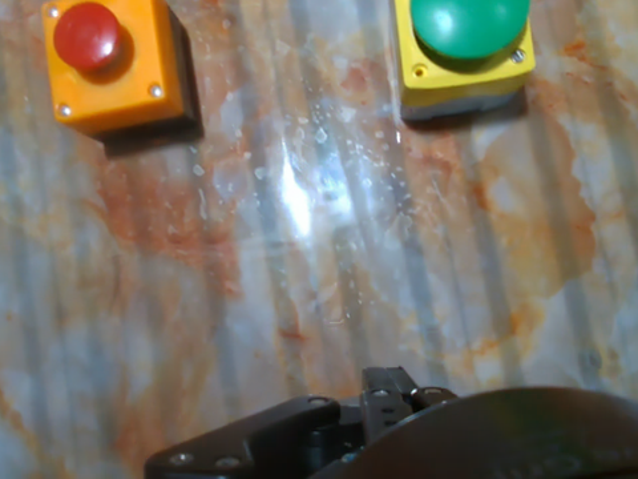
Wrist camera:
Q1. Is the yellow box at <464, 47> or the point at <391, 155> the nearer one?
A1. yellow box at <464, 47>

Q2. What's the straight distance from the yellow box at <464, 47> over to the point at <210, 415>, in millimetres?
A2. 276

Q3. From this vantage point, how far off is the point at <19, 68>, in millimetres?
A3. 436

